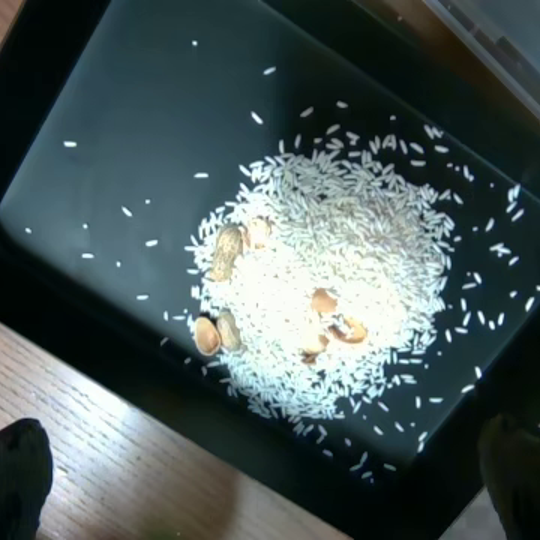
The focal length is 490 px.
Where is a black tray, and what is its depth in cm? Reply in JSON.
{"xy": [162, 95], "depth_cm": 22.5}
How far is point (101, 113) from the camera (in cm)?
22.8
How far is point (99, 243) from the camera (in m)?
0.240
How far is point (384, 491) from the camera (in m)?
0.259
